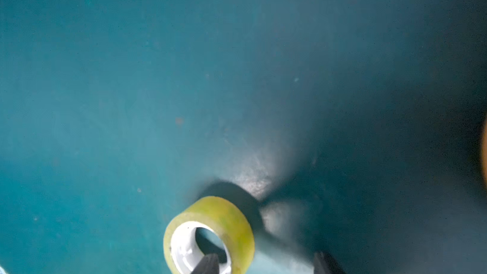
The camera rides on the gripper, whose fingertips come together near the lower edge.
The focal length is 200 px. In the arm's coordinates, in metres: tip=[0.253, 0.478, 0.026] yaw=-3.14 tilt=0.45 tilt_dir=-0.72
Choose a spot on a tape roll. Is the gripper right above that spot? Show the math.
Tape roll: at (223, 221)
Spot straight below the gripper: (268, 259)
Error right in the image ≈ -0.017 m
Error up in the image ≈ 0.024 m
Image right, in the arm's axes = (cos(yaw), sin(yaw)) = (cos(-3.14), sin(-3.14)) = (-1.000, -0.002)
Image up, in the arm's axes = (-sin(yaw), cos(yaw)) = (0.002, -1.000)
Move = error right · image right + error up · image up = -0.017 · (-1.000, -0.002) + 0.024 · (0.002, -1.000) = (0.017, -0.024) m
Goal = tip + move = (0.253, 0.478) + (0.017, -0.024) = (0.270, 0.454) m
Distance to move = √(0.017² + (-0.024)²) = 0.029 m
Lined up (within 0.02 m)? 0.029 ≥ 0.02, so no
